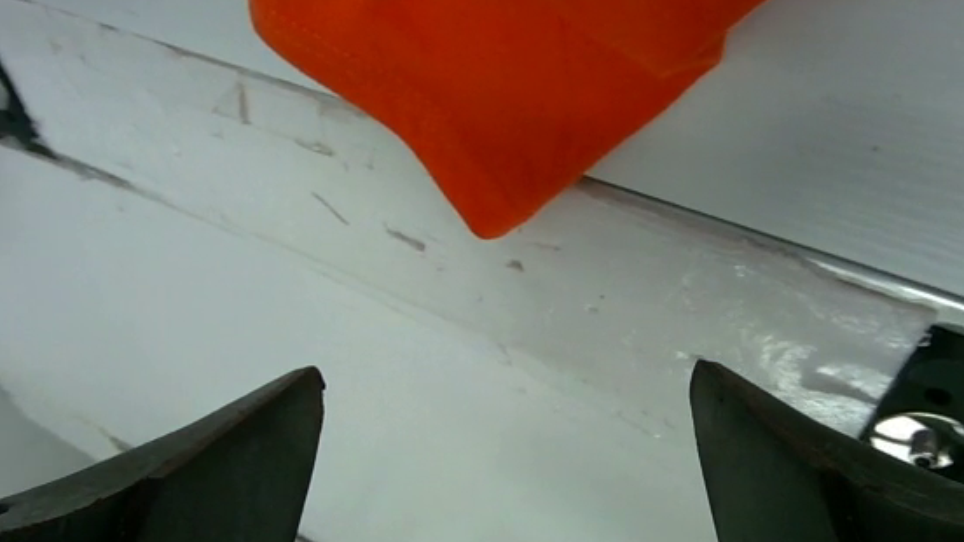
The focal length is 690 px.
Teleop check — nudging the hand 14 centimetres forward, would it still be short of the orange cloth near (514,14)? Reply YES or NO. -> NO
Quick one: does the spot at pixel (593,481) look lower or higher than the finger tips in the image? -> lower
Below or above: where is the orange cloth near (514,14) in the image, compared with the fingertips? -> above
